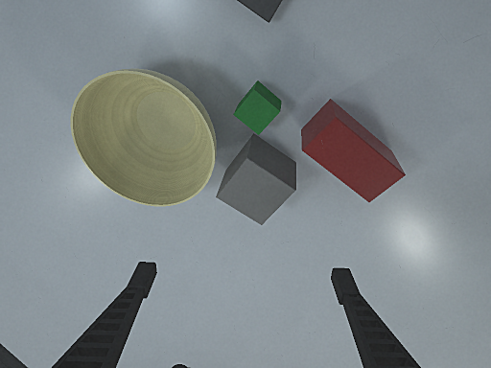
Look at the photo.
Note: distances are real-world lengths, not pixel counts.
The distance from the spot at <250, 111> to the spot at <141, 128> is 10.2 cm.
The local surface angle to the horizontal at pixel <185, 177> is 62°.
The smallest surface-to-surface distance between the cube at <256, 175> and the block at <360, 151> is 2.5 cm.
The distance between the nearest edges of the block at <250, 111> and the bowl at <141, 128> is 1.6 cm.
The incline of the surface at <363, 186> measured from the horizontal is 0°.
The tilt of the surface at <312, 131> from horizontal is 90°.
